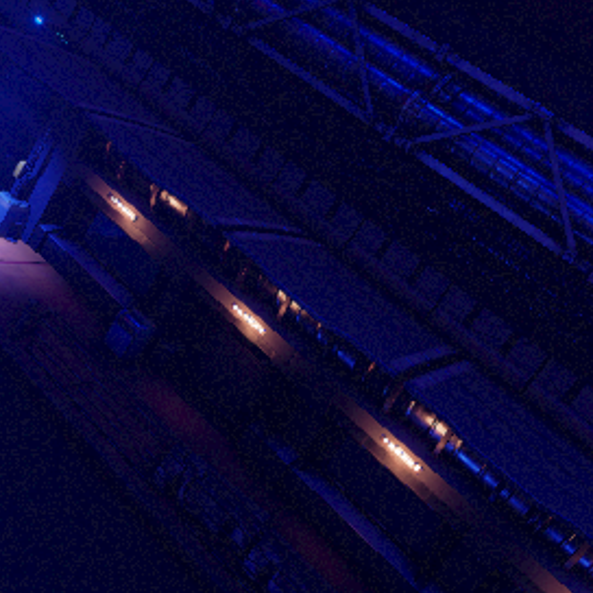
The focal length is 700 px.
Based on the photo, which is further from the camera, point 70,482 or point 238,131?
point 238,131

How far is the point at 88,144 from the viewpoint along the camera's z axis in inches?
805

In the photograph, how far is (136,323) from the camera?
717 inches

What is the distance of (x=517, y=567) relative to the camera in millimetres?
14386

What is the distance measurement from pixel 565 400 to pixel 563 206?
13.5ft

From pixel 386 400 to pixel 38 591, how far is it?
793 centimetres

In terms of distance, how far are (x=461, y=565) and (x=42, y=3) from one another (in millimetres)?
19261

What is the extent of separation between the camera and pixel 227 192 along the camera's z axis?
15.0 meters

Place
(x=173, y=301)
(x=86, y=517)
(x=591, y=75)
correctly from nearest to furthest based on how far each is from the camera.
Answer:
(x=86, y=517) < (x=173, y=301) < (x=591, y=75)

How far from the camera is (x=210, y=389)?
1899cm

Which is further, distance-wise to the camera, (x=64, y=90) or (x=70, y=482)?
(x=64, y=90)

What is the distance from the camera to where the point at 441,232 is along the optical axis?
1630cm

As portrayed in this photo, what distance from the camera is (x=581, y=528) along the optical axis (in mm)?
9821

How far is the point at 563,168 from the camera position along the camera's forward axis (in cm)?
1355

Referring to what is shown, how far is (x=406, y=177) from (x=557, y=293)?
14.9ft

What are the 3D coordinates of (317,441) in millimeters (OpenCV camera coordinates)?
(593, 3551, 17400)

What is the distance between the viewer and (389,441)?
15.7 m

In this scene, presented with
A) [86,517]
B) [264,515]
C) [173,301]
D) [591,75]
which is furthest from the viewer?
[591,75]

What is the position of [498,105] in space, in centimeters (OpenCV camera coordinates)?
(441, -414, 1463)

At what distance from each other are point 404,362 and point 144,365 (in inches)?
365

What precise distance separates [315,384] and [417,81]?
7330mm

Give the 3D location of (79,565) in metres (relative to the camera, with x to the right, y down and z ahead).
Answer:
(-3.63, 4.57, 12.43)

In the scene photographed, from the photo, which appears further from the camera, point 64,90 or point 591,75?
point 591,75
